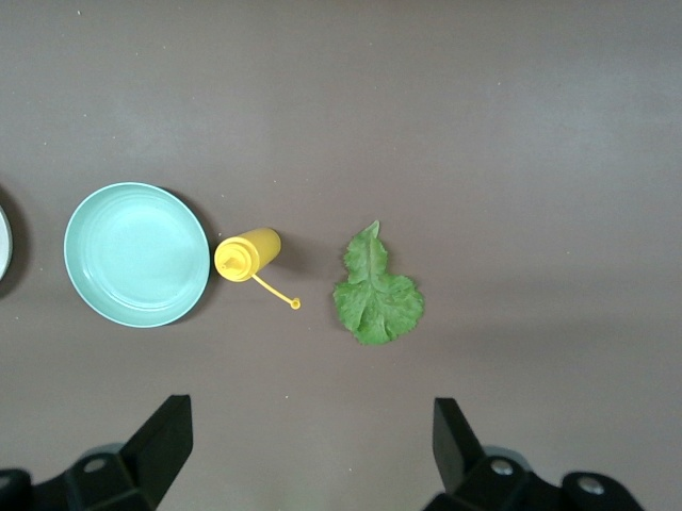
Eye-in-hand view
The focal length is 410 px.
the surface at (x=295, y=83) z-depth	53.0 cm
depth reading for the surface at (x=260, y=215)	56.0 cm
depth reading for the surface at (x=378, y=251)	55.0 cm
